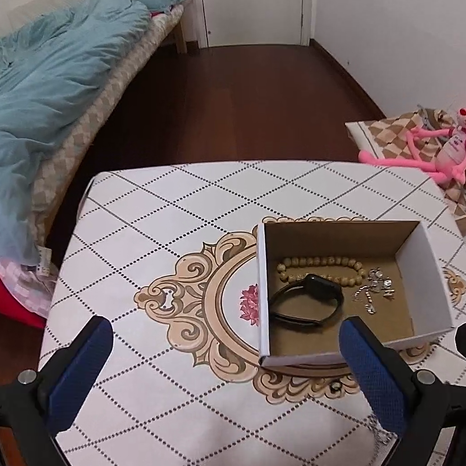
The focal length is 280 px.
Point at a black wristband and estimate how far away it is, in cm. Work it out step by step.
Pixel: (316, 286)
Opposite edges: (274, 321), (341, 286)
Size in pixels = √((341 − 274)² + (321 − 286)²) = 76 px
True size ≈ 7.4 cm
Depth = focal length × true size / size in pixels = 280 × 7.4 / 76 = 27.3 cm
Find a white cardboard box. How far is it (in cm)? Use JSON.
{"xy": [421, 272], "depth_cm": 23.8}
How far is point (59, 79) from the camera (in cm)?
46.6
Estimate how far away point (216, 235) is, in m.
0.336
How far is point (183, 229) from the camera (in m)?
0.344
